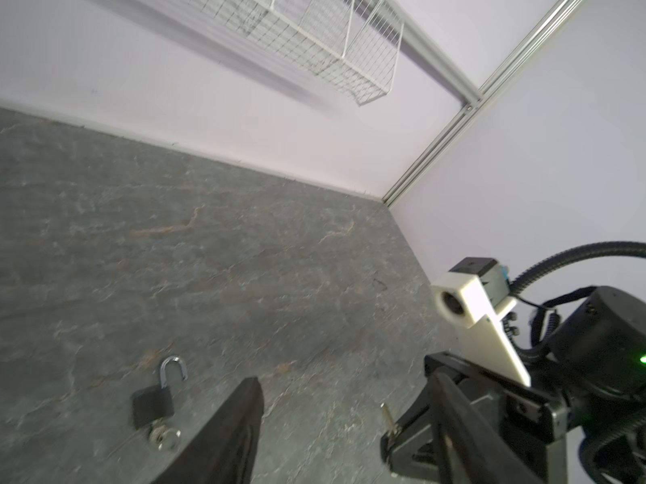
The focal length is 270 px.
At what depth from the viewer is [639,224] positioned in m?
0.500

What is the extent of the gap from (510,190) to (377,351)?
1.736ft

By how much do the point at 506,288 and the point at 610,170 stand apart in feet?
2.013

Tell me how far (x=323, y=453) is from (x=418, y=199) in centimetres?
71.5

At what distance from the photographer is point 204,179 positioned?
1.743 ft

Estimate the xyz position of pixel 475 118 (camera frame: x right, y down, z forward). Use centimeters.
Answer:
(44.6, -33.7, 76.0)

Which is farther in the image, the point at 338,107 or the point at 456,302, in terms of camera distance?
the point at 338,107

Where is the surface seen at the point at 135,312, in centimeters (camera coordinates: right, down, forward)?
(-22.3, 7.9, 34.4)

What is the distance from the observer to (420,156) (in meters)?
0.863

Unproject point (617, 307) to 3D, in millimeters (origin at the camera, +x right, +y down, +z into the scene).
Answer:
(204, 42, 174)

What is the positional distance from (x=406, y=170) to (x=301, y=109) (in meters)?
0.441

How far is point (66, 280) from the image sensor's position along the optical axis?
0.327 metres

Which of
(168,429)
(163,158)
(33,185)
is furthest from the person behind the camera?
(163,158)

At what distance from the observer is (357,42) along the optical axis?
0.514 m

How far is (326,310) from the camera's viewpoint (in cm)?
50.4

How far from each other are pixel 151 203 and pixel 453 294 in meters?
0.447

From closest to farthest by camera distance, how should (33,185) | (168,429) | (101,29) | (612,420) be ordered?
(612,420)
(168,429)
(33,185)
(101,29)

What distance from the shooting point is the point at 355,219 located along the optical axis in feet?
2.475

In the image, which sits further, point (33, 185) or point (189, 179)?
point (189, 179)

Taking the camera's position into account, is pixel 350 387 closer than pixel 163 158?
Yes

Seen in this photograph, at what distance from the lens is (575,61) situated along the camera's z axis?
0.593 meters

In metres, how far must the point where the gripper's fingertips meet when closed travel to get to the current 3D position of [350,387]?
0.385

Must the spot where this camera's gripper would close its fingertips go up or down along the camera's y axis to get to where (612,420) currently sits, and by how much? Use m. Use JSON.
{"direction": "down", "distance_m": 0.071}

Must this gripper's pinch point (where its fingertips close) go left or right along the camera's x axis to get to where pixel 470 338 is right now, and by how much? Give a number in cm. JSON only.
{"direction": "right", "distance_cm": 10.9}

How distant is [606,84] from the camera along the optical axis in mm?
549

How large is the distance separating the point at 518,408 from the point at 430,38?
61.6 centimetres

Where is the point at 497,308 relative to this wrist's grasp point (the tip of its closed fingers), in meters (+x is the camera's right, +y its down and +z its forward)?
(0.122, -0.004, 0.096)
